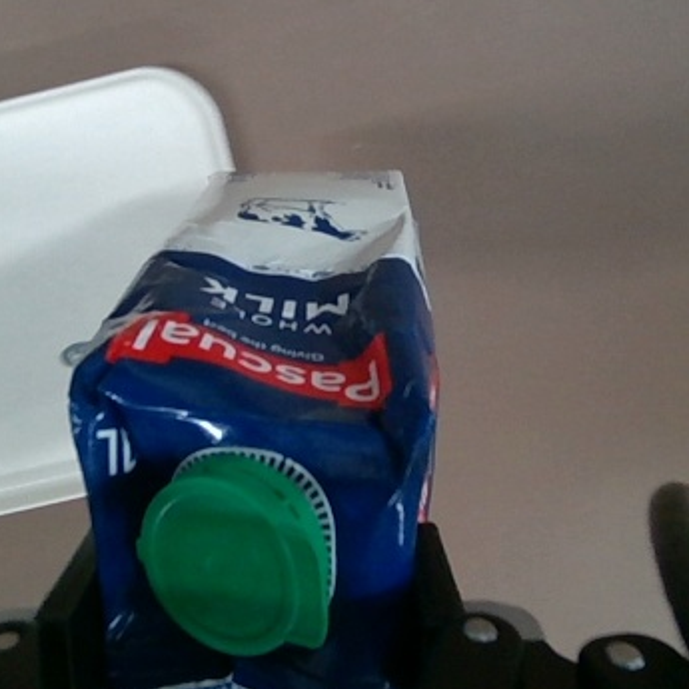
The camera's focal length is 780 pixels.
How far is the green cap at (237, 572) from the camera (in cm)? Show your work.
True size ≈ 3.4 cm
Opposite edges: (220, 452), (249, 655)
Apparent size = √((249 - 220)² + (655 - 452)²) = 205 px
Distance from the camera = focal length · true size / apparent size = 780 · 3.4 / 205 = 12.9 cm
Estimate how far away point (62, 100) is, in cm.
37.4
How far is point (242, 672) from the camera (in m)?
0.128
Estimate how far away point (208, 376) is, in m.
0.130
